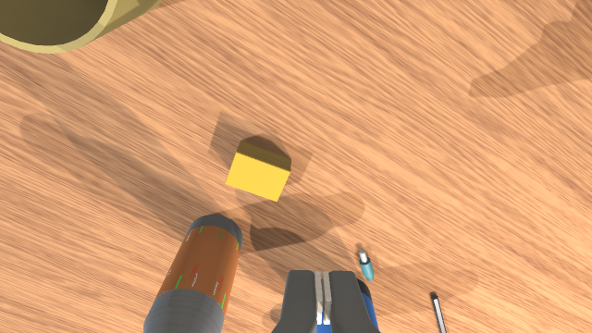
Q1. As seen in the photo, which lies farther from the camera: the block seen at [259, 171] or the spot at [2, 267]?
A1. spot at [2, 267]

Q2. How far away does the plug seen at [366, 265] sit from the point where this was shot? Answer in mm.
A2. 289

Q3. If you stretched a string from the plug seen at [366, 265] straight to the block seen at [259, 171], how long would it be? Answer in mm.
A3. 130

